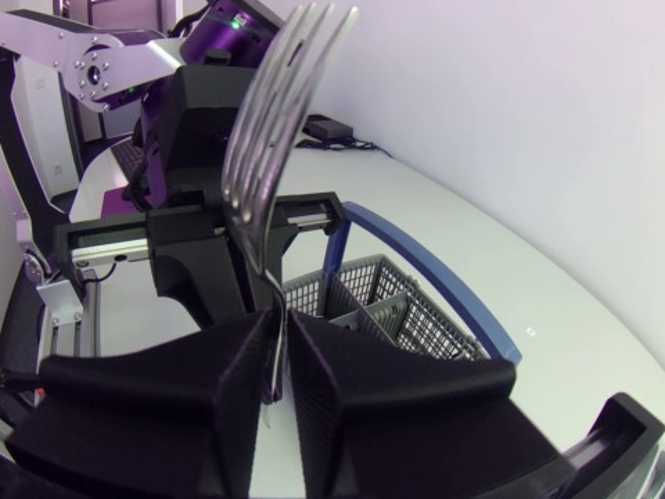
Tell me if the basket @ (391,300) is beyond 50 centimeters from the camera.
nope
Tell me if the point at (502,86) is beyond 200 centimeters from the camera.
nope
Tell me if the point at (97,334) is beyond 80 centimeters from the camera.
nope
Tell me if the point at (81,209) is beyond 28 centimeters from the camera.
yep
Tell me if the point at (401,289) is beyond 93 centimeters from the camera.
nope
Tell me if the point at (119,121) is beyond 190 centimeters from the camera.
yep
